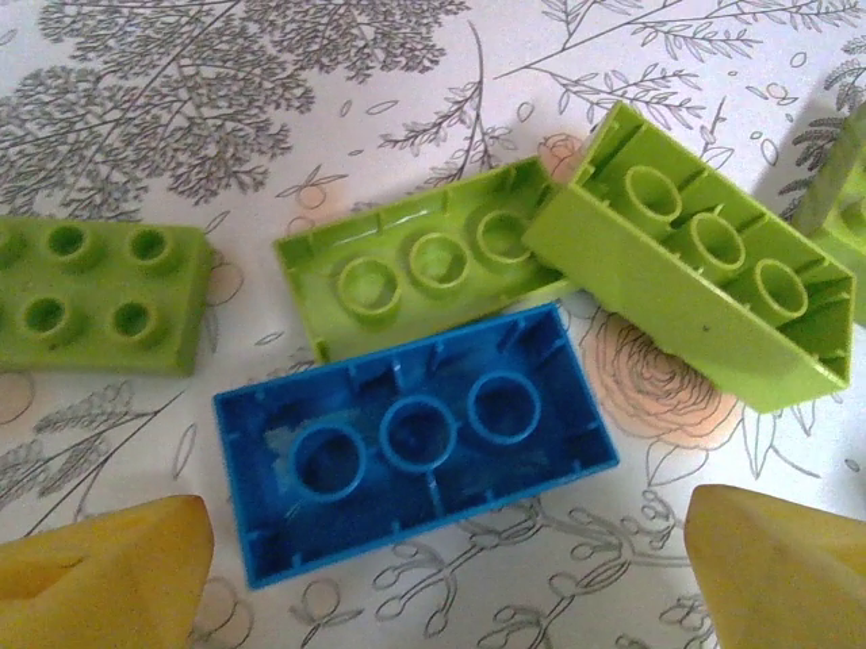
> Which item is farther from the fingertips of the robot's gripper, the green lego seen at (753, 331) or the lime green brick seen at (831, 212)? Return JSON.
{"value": "lime green brick"}
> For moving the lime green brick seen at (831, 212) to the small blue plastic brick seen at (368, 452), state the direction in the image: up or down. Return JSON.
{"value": "down"}
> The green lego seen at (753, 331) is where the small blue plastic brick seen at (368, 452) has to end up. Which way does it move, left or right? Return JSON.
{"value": "right"}
